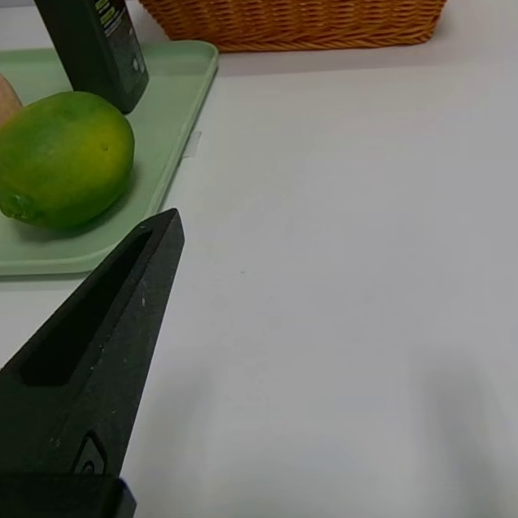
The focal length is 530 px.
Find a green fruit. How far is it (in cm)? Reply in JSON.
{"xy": [60, 150], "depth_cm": 24.8}
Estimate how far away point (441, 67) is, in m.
0.419
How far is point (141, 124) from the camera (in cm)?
36.2
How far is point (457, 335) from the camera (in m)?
0.216
